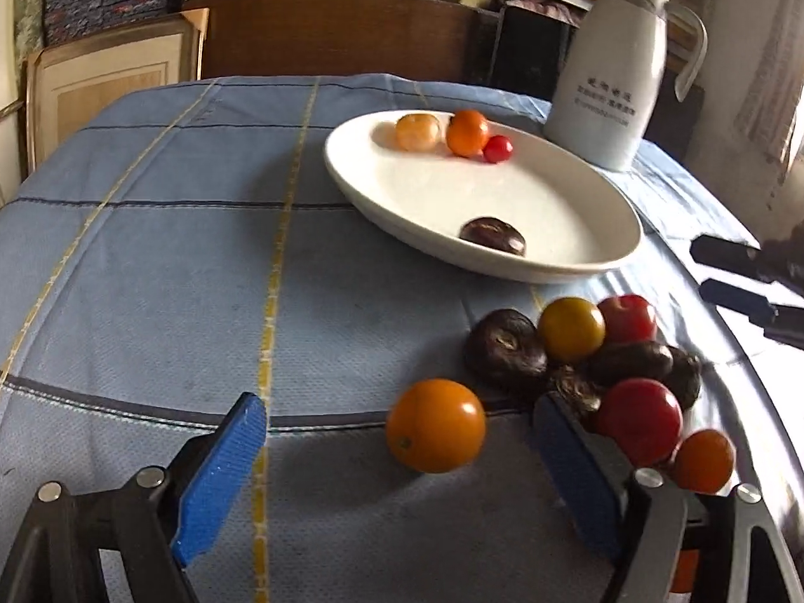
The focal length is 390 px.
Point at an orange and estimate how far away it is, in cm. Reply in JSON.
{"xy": [435, 426], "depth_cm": 12.9}
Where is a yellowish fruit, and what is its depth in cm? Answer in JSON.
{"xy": [418, 132], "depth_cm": 32.7}
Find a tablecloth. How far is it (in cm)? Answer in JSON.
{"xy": [151, 291], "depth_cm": 18.9}
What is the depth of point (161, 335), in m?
0.171
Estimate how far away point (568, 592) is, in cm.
11.0
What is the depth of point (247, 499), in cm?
12.6
